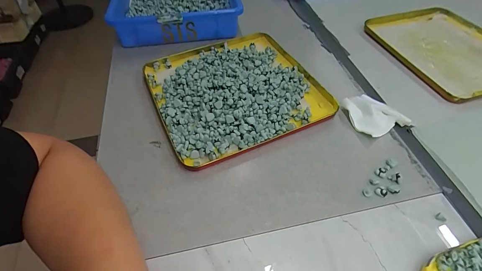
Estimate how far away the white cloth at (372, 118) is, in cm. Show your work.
Opposite edges: (347, 97), (407, 126)
True span ≈ 9.5 cm
Span in pixels = √((407 - 347)² + (126 - 97)²) = 67 px
Focal length ≈ 280 px
Distance = focal length × true span / span in pixels = 280 × 9.5 / 67 = 39.7 cm
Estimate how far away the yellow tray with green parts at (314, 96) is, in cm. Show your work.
Opposite edges: (177, 158), (333, 97)
True span ≈ 26.3 cm
Span in pixels = √((333 - 177)² + (158 - 97)²) = 168 px
Distance = focal length × true span / span in pixels = 280 × 26.3 / 168 = 43.8 cm
